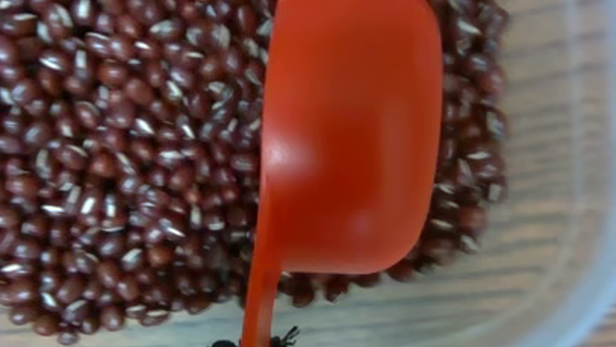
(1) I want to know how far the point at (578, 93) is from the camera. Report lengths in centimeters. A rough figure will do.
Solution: 16 cm
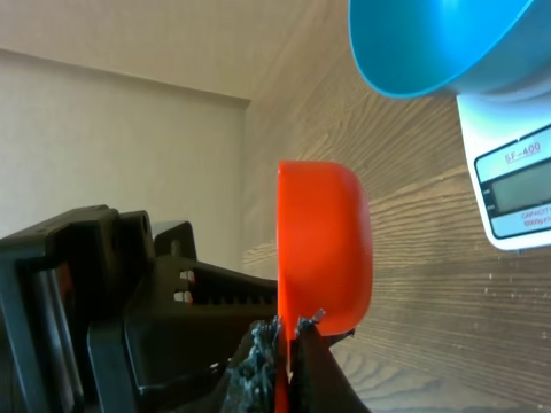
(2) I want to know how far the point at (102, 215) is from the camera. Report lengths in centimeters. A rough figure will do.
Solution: 13 cm
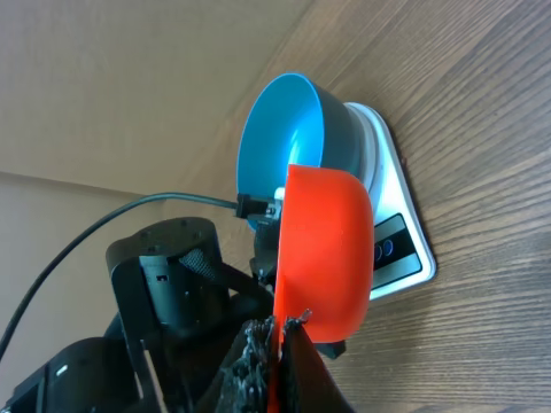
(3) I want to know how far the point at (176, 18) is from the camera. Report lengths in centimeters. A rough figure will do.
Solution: 55 cm
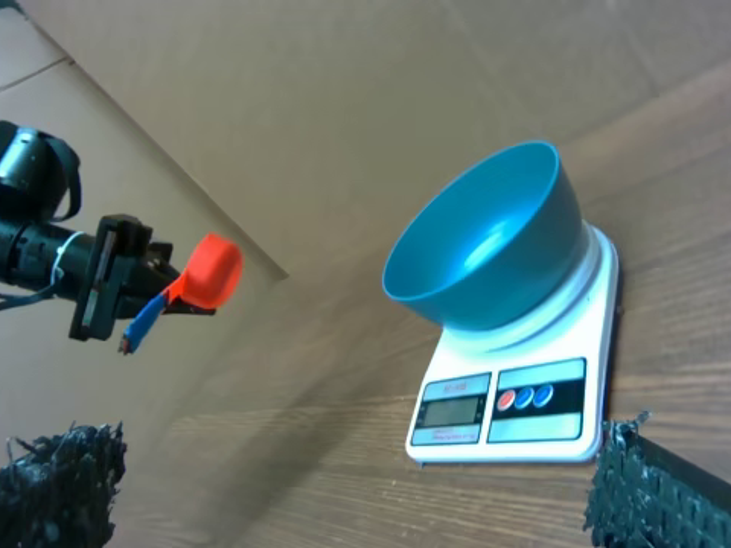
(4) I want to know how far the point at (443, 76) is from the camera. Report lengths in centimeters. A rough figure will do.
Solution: 62 cm
